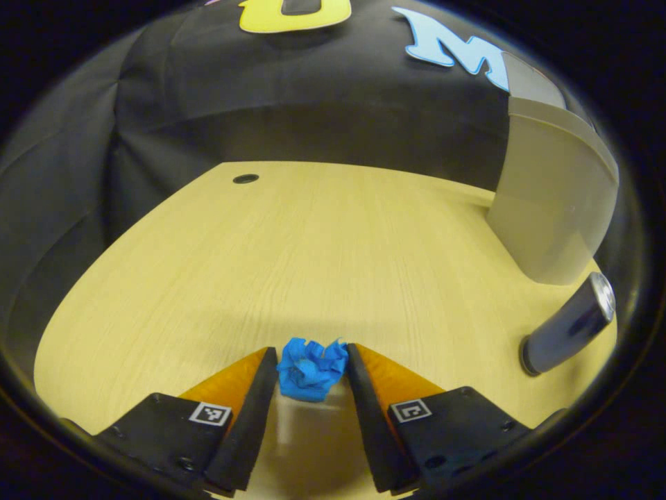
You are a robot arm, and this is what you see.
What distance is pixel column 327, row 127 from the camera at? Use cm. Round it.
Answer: 46
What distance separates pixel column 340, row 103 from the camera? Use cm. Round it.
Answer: 41
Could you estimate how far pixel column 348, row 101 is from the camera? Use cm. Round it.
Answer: 41
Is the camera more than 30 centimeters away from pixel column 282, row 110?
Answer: Yep.
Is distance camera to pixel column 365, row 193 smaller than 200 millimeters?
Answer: Nope.
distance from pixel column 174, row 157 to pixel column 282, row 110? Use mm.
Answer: 378
